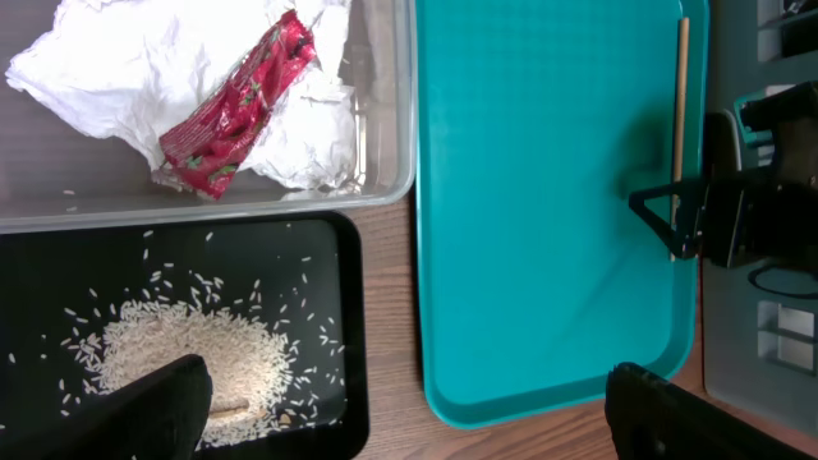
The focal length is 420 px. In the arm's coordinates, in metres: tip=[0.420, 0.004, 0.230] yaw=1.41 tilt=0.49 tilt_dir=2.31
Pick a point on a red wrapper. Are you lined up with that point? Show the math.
Red wrapper: at (206, 146)
Spot straight below the gripper: (311, 251)
Gap right in the image: about -0.065 m
Gap up in the image: about 0.069 m
Image right, in the arm's axes = (cos(yaw), sin(yaw)) = (cos(1.41), sin(1.41)) = (0.160, 0.987)
Image up, in the arm's axes = (-sin(yaw), cos(yaw)) = (-0.987, 0.160)
Move = gap right * image right + gap up * image up = -0.065 * (0.160, 0.987) + 0.069 * (-0.987, 0.160) = (-0.079, -0.053) m
Target = tip + move = (0.420, 0.004) + (-0.079, -0.053) = (0.341, -0.049) m
Distance to move = sqrt((-0.079)^2 + (-0.053)^2) = 0.095 m
Lined up (within 0.02 m)? 0.095 >= 0.02, so no
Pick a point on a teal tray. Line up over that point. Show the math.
Teal tray: at (557, 295)
Spot straight below the gripper: (311, 251)
Gap right in the image: about 0.228 m
Gap up in the image: about -0.050 m
Image right, in the arm's axes = (cos(yaw), sin(yaw)) = (cos(1.41), sin(1.41)) = (0.160, 0.987)
Image up, in the arm's axes = (-sin(yaw), cos(yaw)) = (-0.987, 0.160)
Move = gap right * image right + gap up * image up = 0.228 * (0.160, 0.987) + (-0.050) * (-0.987, 0.160) = (0.086, 0.217) m
Target = tip + move = (0.420, 0.004) + (0.086, 0.217) = (0.506, 0.221) m
Distance to move = sqrt(0.086^2 + 0.217^2) = 0.233 m
Lined up to begin with (within 0.02 m)? 0.233 >= 0.02, so no
